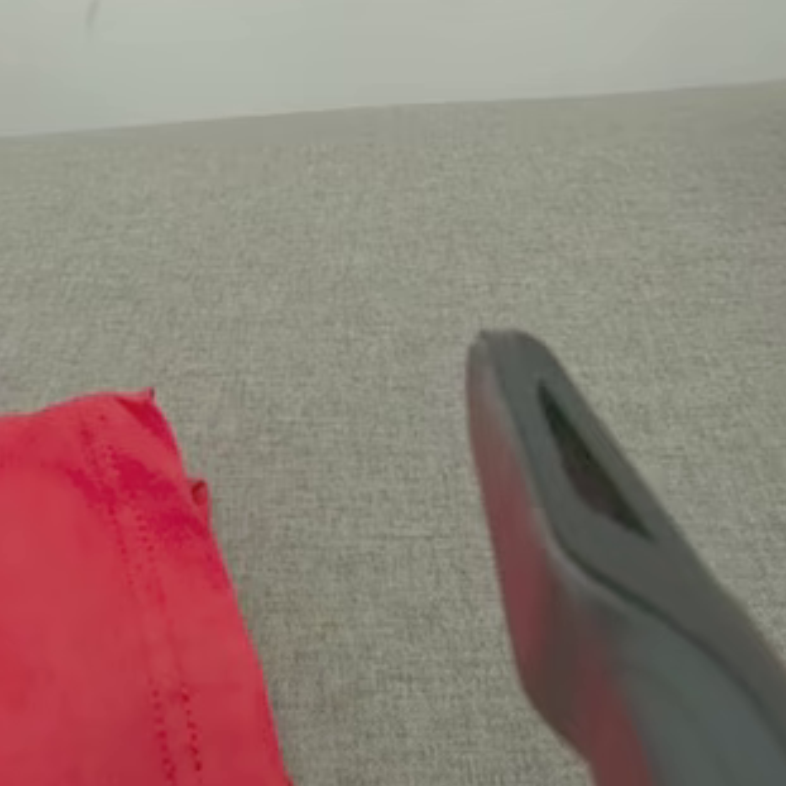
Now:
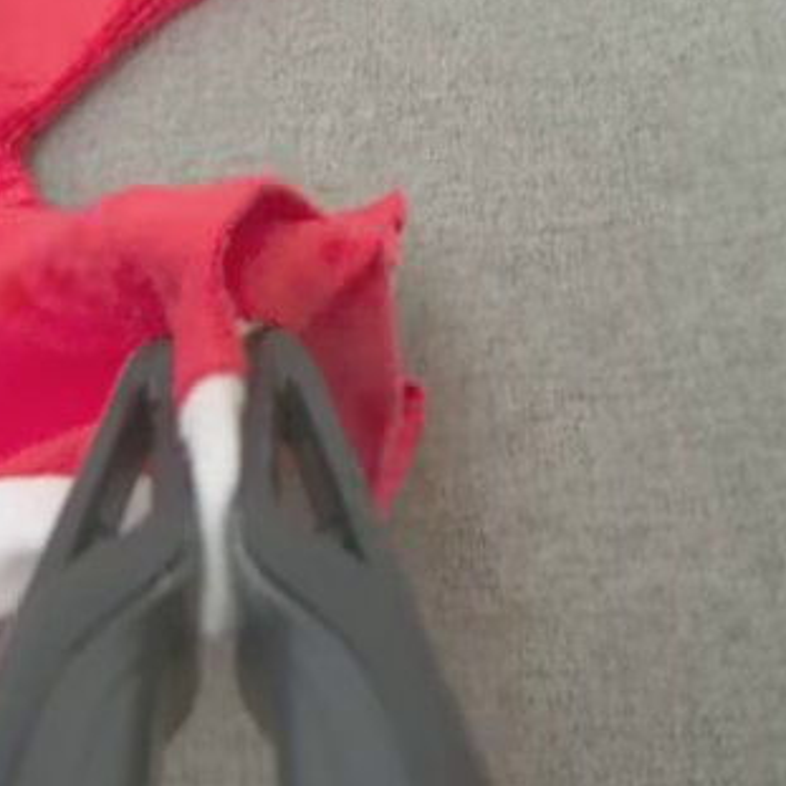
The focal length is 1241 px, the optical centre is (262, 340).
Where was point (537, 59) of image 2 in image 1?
[377, 401]
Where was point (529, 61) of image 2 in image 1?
[370, 402]
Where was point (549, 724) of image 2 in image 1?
out of view
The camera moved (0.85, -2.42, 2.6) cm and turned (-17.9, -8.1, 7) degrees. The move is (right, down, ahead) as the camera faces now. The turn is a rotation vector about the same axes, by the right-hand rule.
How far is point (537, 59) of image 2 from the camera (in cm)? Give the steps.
In image 1: (377, 401)
Lens distortion: small
Corrected for the turn = (377, 401) rotated by (17.9, 8.1, -7) degrees = (548, -25)
Parallax in y = -25 - 59 = -84 px
Pixels from centre = -25 - 340 = -365 px
Depth = (focal length * move down - pixels from centre * move ahead) / parallax = (1241 * (-2.42) - (-365) * 2.6) / (-84) = (-3003.22 - (-949)) / (-84) = -2054.22 / (-84) = 24.5 cm
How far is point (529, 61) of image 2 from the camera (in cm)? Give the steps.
In image 1: (370, 402)
Lens distortion: small
Corrected for the turn = (370, 402) rotated by (17.9, 8.1, -7) degrees = (541, -22)
Parallax in y = -22 - 61 = -83 px
Pixels from centre = -22 - 340 = -362 px
Depth = (focal length * move down - pixels from centre * move ahead) / parallax = (1241 * (-2.42) - (-362) * 2.6) / (-83) = (-3003.22 - (-941.2)) / (-83) = -2062.02 / (-83) = 24.8 cm
